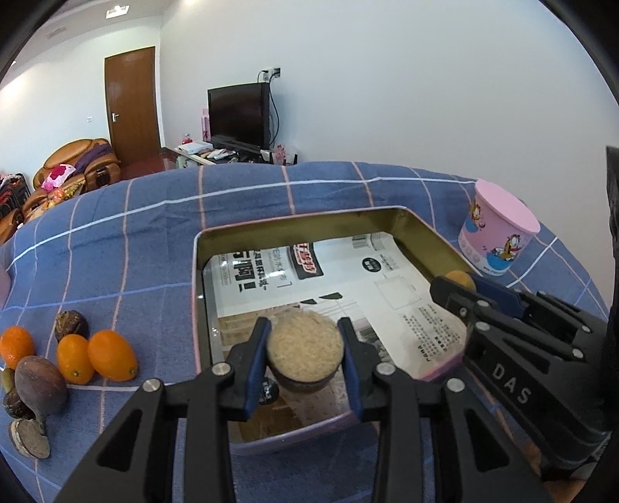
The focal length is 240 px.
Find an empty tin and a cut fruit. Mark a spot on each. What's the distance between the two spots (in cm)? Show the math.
Empty tin: at (421, 247), depth ≈ 21.4 cm
Cut fruit: at (304, 350), depth ≈ 9.3 cm
Offset across the image ≈ 12.8 cm
Depth offset = 21.4 − 9.3 = 12.1 cm
Straight-line distance = √(offset across the image² + depth offset²) = √(12.8² + 12.1²) = 17.6 cm
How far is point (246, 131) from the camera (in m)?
1.38
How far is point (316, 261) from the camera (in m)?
0.21
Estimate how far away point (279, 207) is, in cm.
23.1
